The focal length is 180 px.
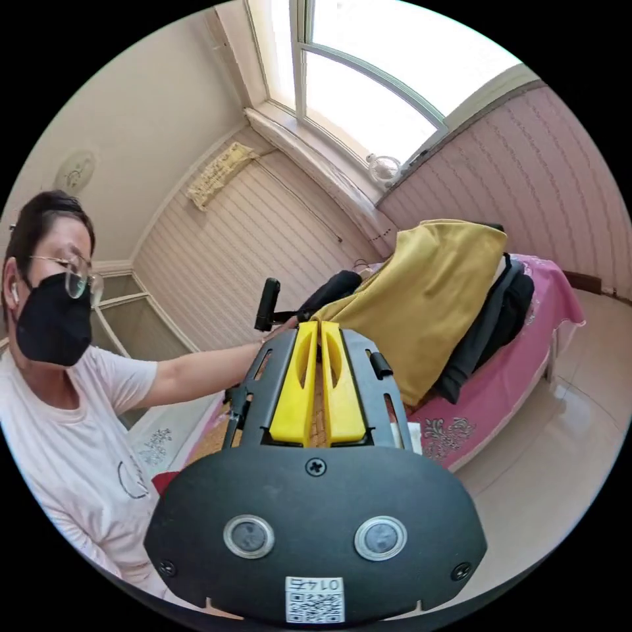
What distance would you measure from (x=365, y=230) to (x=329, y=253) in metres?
0.433

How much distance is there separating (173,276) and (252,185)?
1.462m

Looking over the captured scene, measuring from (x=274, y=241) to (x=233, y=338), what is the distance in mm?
1210

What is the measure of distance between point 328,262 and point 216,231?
131.9cm

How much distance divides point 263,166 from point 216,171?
0.531 m

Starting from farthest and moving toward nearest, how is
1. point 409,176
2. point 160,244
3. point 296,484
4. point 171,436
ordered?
point 160,244
point 171,436
point 409,176
point 296,484

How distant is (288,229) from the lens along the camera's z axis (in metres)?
1.775

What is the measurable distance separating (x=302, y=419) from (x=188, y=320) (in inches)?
101.03

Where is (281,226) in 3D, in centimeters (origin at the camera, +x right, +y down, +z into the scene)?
(-36.4, -101.2, 176.5)

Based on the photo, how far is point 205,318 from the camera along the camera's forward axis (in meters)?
2.034

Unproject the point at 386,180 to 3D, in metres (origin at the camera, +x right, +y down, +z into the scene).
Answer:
(0.500, -1.021, 1.036)

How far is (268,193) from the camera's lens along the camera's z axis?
5.464ft

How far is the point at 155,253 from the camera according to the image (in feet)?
5.935

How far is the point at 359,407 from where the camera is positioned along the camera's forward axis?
0.214 ft

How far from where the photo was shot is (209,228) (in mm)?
1758

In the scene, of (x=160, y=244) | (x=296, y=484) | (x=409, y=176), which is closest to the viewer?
(x=296, y=484)

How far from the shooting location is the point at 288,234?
1.787 meters

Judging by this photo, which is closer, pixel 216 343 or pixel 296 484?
pixel 296 484

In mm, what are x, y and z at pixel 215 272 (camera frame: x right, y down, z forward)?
(-1150, -580, 1890)

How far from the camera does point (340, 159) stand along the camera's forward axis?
1.221 meters

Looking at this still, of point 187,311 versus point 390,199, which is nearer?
point 390,199

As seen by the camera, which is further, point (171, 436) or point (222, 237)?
point (222, 237)

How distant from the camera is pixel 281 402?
0.068m
